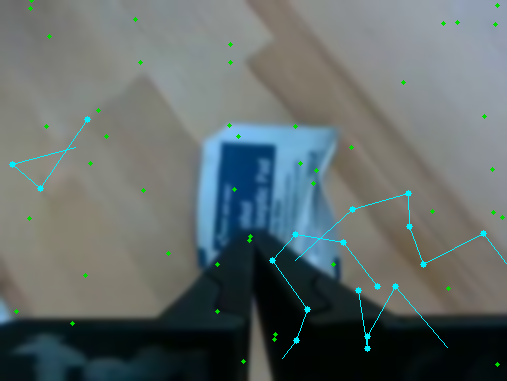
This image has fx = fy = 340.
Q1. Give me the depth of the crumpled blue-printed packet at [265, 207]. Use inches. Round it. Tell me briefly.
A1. Its depth is about 4 in.

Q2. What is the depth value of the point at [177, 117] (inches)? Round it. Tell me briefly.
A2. Depth: 5 in.

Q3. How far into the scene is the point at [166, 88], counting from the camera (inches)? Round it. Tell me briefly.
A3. Its depth is about 5 in.

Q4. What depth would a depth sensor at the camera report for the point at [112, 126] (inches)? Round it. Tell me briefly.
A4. The point at [112, 126] sits about 5 in away.

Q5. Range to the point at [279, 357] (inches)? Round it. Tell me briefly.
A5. 3 in or so.

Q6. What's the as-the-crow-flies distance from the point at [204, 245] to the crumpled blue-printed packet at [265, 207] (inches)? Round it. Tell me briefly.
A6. Estimated: 1 in.

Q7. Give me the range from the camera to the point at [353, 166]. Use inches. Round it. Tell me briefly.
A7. 5 in, roughly.

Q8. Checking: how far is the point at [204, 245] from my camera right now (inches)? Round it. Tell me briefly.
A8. About 5 in.

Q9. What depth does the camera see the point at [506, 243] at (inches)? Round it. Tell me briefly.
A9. I'd say 4 in.

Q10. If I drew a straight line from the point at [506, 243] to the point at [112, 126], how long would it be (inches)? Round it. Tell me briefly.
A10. Around 5 in.

